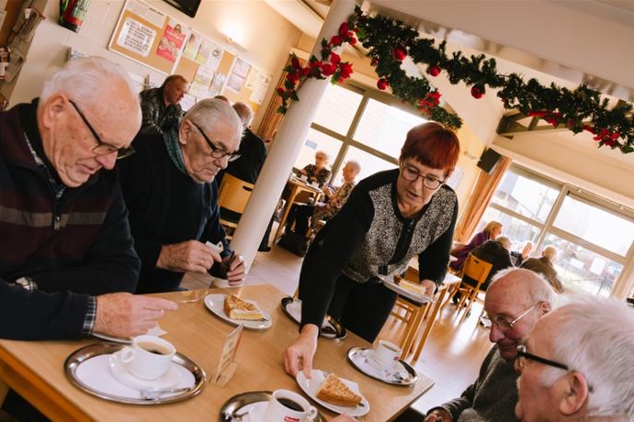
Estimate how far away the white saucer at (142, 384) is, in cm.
97.0
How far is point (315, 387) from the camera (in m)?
1.264
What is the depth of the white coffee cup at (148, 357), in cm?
97.7
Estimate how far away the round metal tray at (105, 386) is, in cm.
99.1
